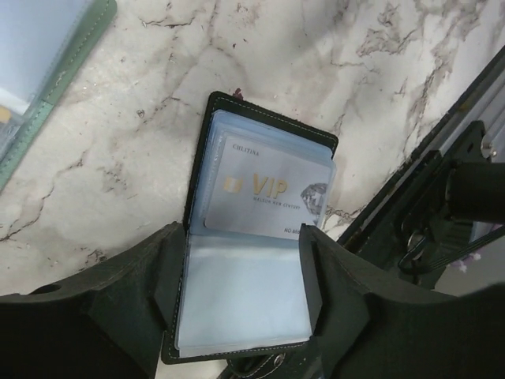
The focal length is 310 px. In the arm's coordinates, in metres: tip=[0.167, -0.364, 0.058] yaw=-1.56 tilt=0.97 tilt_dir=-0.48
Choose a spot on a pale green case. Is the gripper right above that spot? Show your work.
Pale green case: pixel (99, 12)
Where the gripper would land: (210, 223)
Gap right in the picture ≈ -0.055 m
Gap up in the picture ≈ 0.103 m
Picture right, in the arm's axes = (cos(yaw), sin(yaw)) = (cos(-1.56), sin(-1.56)) = (0.011, -1.000)
Picture up, in the arm's axes = (-sin(yaw), cos(yaw)) = (1.000, 0.011)
Move = gap right × picture right + gap up × picture up = -0.055 × (0.011, -1.000) + 0.103 × (1.000, 0.011) = (0.102, 0.056) m
Target = tip + move = (0.167, -0.364) + (0.102, 0.056) = (0.269, -0.308) m
Length of the move = √(0.102² + 0.056²) = 0.116 m
Lined up (within 0.02 m)? 0.116 ≥ 0.02, so no
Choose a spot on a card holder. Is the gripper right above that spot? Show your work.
Card holder: pixel (239, 304)
Where the gripper would land: (210, 223)
Gap right in the picture ≈ 0.019 m
Gap up in the picture ≈ -0.051 m
Picture right, in the arm's axes = (cos(yaw), sin(yaw)) = (cos(-1.56), sin(-1.56)) = (0.011, -1.000)
Picture up, in the arm's axes = (-sin(yaw), cos(yaw)) = (1.000, 0.011)
Move = gap right × picture right + gap up × picture up = 0.019 × (0.011, -1.000) + (-0.051) × (1.000, 0.011) = (-0.051, -0.020) m
Target = tip + move = (0.167, -0.364) + (-0.051, -0.020) = (0.116, -0.384) m
Length of the move = √((-0.051)² + (-0.020)²) = 0.055 m
Lined up (within 0.02 m)? 0.055 ≥ 0.02, so no
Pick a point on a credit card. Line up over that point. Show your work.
Credit card: pixel (269, 191)
Where the gripper would land: (210, 223)
Gap right in the picture ≈ 0.038 m
Gap up in the picture ≈ 0.018 m
Picture right, in the arm's axes = (cos(yaw), sin(yaw)) = (cos(-1.56), sin(-1.56)) = (0.011, -1.000)
Picture up, in the arm's axes = (-sin(yaw), cos(yaw)) = (1.000, 0.011)
Move = gap right × picture right + gap up × picture up = 0.038 × (0.011, -1.000) + 0.018 × (1.000, 0.011) = (0.018, -0.038) m
Target = tip + move = (0.167, -0.364) + (0.018, -0.038) = (0.185, -0.402) m
Length of the move = √(0.018² + (-0.038)²) = 0.042 m
Lined up already (within 0.02 m)? 0.042 ≥ 0.02, so no
